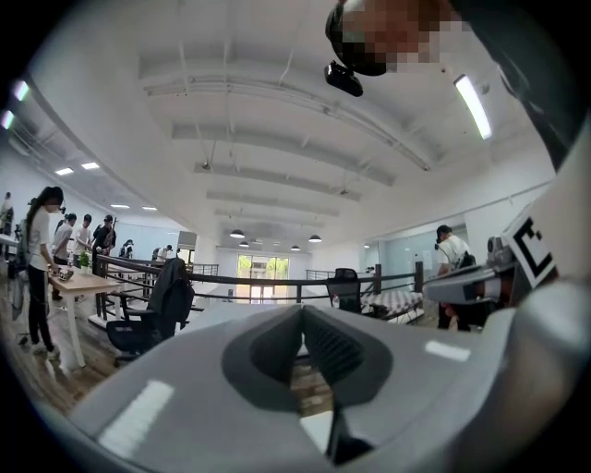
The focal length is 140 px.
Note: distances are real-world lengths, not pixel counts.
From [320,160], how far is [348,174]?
117.3cm

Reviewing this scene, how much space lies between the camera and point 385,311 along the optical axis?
1.313 m

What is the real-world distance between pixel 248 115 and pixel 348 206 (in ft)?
15.189

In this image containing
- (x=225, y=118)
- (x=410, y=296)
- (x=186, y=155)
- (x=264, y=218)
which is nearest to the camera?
(x=410, y=296)

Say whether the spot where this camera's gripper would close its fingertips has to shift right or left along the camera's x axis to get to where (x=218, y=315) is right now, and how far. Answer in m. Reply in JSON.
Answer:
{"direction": "left", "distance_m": 0.644}

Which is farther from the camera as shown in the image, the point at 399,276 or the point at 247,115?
the point at 399,276

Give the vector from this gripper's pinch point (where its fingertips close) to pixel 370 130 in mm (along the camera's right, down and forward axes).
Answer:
(1218, -1860, 1785)

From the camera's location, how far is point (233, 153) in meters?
2.924

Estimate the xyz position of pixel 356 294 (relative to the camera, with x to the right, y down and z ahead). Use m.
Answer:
(0.755, 0.762, 1.669)

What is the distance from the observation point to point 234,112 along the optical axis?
1.839 m

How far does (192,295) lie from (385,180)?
15.708 ft

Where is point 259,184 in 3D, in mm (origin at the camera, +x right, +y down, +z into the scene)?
(-1283, -1663, 4223)

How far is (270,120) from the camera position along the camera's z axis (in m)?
2.104

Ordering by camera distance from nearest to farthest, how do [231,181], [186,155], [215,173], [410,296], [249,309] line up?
[249,309]
[410,296]
[186,155]
[215,173]
[231,181]

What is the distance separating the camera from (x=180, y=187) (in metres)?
2.947

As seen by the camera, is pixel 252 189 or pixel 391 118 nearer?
pixel 391 118

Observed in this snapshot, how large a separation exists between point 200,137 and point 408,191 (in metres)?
5.089

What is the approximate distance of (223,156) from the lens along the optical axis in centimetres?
297.8

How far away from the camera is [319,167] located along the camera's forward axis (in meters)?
3.491

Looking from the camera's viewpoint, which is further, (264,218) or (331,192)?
(264,218)

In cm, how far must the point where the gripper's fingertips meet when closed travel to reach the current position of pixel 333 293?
170.6

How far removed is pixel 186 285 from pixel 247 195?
4421 millimetres

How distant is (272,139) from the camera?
252.4cm

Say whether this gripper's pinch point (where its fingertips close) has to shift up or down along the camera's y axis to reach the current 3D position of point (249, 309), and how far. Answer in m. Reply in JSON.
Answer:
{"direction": "down", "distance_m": 0.634}

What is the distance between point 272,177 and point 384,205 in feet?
11.586

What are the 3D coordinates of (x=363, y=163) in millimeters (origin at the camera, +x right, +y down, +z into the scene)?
(1581, -1800, 3026)

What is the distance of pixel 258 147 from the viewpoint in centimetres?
256.6
